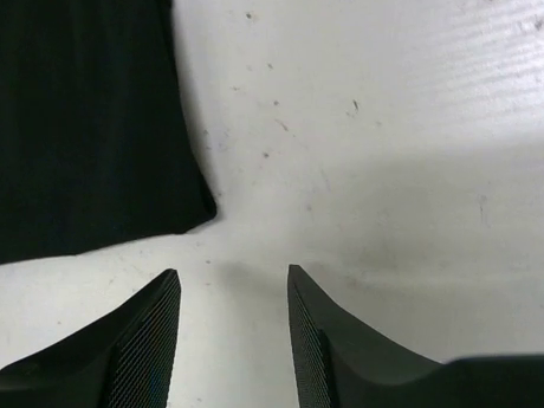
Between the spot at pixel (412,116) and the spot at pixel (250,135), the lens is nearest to the spot at pixel (412,116).
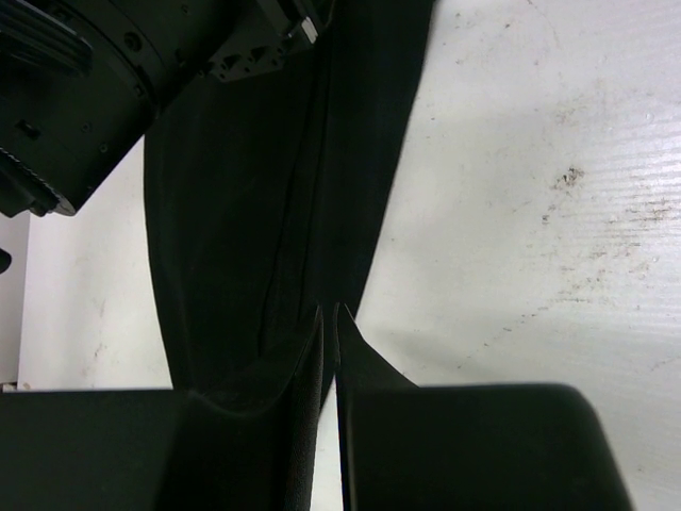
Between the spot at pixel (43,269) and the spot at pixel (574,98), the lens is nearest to the spot at pixel (574,98).
